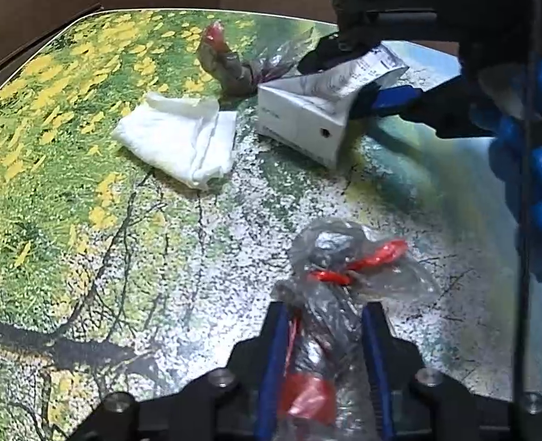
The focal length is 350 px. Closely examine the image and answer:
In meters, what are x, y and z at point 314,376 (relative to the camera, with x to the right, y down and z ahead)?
(0.013, 0.052, 0.107)

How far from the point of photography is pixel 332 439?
9.2 centimetres

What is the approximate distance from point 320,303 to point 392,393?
4.8cm

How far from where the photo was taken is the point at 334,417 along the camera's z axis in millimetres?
98

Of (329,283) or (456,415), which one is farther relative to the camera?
(329,283)

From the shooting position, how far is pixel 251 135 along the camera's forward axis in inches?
8.19

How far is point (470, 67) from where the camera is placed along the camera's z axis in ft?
0.380

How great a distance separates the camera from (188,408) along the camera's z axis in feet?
0.220

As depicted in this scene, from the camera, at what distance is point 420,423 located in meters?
0.061

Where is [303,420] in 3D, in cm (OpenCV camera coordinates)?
(0.8, 6.3, 9.7)

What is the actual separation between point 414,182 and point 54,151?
22.5cm

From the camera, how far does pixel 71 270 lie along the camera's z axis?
5.35 inches

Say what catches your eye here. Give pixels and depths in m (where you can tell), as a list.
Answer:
- white milk carton [314, 111]: 0.170 m
- white tissue [179, 137]: 0.179 m
- table [20, 236]

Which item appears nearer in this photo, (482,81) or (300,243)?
(482,81)

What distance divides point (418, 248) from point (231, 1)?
1084 millimetres

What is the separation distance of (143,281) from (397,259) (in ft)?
0.360

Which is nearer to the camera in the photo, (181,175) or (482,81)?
(482,81)

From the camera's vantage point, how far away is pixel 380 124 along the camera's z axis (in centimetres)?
23.8
